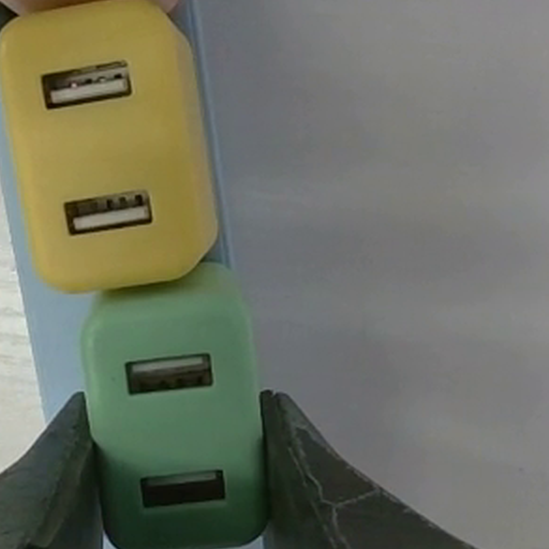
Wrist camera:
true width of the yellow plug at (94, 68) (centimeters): 2.7
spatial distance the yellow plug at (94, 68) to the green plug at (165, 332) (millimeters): 38
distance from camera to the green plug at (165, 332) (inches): 4.7
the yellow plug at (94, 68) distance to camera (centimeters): 11.2
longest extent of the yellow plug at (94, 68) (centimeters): 3.9
